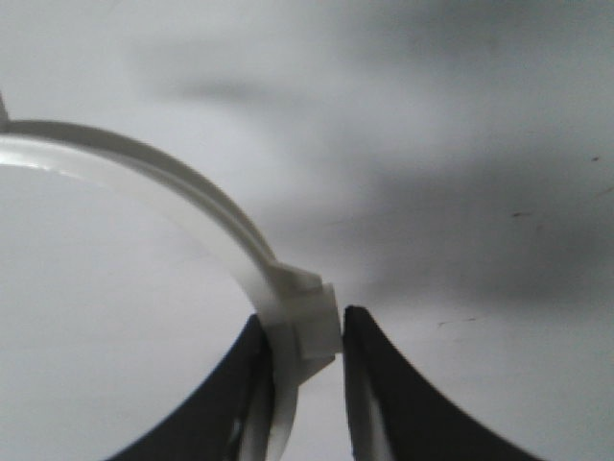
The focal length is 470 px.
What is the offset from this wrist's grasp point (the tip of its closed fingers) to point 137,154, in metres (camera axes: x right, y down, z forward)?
(-0.046, -0.049, 0.005)

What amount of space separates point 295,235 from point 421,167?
56 millimetres

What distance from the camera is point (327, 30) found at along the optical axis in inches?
6.56

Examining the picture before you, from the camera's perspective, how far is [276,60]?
17.1cm

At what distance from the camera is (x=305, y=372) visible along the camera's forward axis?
105mm

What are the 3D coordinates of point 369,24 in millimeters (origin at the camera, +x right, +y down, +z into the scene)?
(23, -68, 165)

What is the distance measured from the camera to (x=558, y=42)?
16.3 centimetres

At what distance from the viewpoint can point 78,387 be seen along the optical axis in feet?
0.738

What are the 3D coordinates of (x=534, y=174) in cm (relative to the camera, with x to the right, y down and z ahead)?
(8.6, -1.7, 17.8)

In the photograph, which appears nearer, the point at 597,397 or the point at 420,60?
the point at 420,60

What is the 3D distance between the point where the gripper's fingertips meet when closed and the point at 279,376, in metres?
0.034

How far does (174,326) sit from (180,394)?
0.120 ft

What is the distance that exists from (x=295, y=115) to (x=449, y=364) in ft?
0.412

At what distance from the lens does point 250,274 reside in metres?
0.106

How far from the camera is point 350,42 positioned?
16.7cm

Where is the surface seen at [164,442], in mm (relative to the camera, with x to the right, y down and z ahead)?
(-19, 30, 65)

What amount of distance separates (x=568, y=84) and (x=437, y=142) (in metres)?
0.048

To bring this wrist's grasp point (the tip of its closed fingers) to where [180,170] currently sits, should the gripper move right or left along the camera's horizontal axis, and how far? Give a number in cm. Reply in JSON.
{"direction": "left", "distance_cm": 4.0}

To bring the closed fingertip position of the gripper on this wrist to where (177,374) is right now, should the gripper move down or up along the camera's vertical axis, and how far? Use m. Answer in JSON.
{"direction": "down", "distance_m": 0.039}

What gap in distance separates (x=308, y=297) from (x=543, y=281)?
12.0 centimetres

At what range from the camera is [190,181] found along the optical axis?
125mm

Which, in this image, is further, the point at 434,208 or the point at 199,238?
the point at 434,208

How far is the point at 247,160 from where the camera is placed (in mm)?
184

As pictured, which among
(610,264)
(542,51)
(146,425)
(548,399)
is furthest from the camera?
(146,425)

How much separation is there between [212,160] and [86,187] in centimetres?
5.3

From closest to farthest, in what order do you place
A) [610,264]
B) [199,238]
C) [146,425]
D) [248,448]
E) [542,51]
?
[248,448]
[199,238]
[542,51]
[610,264]
[146,425]
